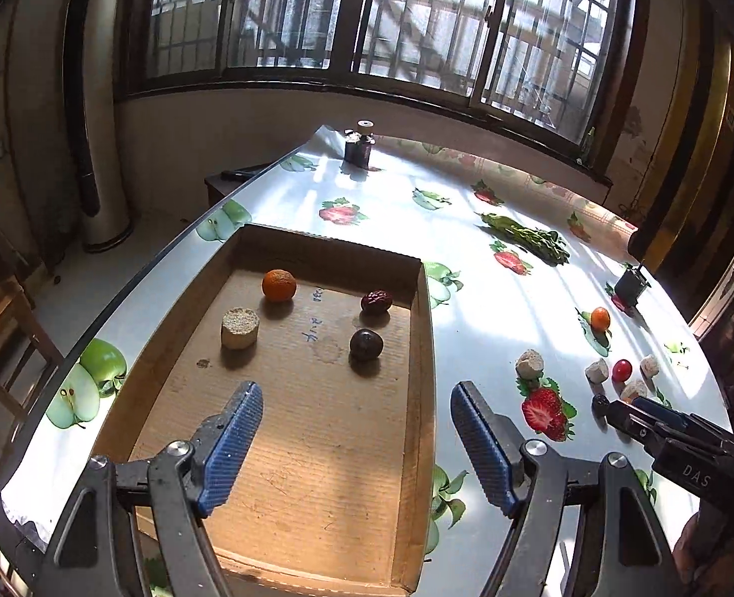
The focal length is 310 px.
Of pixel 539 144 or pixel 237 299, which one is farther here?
pixel 539 144

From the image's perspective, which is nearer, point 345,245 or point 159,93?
point 345,245

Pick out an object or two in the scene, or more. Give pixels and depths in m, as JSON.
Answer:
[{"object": "dark plum", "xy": [365, 344], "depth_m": 0.246}, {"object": "shallow cardboard box", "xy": [412, 416], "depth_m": 0.214}, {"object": "red date", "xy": [377, 302], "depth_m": 0.286}]

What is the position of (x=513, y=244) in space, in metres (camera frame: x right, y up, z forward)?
(0.250, 0.091, 0.478)

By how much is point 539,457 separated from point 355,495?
14.4 centimetres

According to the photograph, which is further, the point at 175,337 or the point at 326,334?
the point at 326,334

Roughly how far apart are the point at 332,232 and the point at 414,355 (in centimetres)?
21.1

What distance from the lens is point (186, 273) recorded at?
0.274 meters

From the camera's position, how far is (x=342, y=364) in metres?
0.245

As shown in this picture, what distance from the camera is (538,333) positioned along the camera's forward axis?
0.322 meters

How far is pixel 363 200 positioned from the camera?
1.591ft

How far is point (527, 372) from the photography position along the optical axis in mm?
263

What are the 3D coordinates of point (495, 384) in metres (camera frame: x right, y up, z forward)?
(0.119, -0.078, 0.259)

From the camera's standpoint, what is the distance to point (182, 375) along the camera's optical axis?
0.206 m

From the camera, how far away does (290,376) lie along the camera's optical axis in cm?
22.8

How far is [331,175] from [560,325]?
0.461 meters

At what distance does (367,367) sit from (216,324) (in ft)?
0.454

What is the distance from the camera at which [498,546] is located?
0.494 ft
